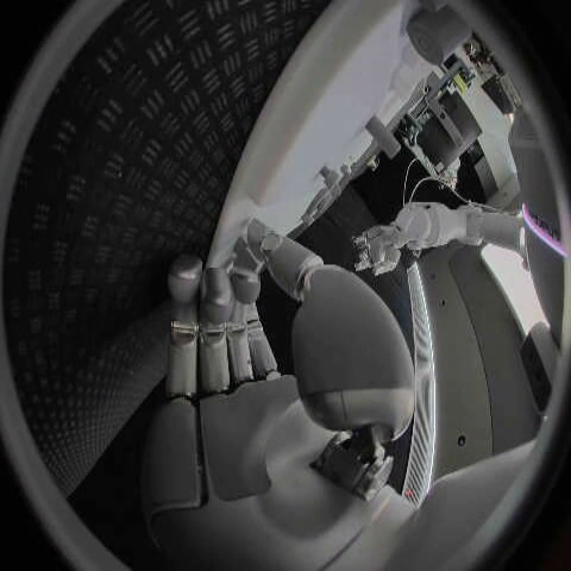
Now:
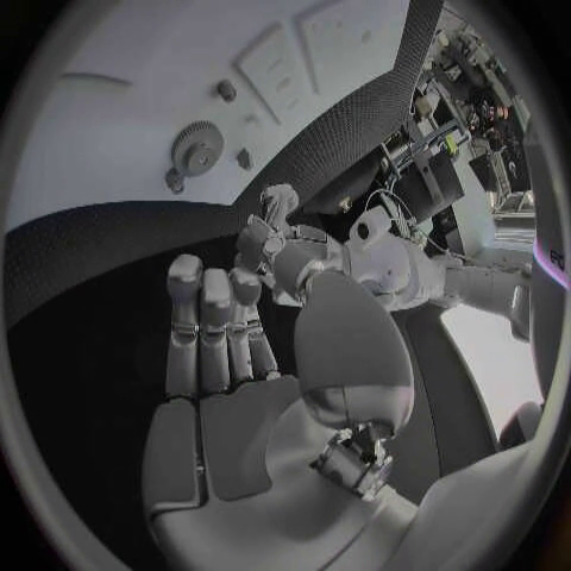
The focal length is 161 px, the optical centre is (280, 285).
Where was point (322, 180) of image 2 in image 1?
[362, 164]
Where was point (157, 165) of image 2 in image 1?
[301, 214]
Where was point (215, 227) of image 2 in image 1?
[300, 231]
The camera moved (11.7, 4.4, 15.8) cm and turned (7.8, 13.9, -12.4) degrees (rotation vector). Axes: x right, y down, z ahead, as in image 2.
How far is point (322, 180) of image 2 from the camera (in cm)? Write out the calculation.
In image 1: (362, 164)
Lens distortion: too large to triangulate
Estimated depth ~ 52.6 cm
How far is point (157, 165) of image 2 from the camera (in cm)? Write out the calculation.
In image 1: (301, 214)
Lens distortion: too large to triangulate
Estimated depth ~ 12.4 cm
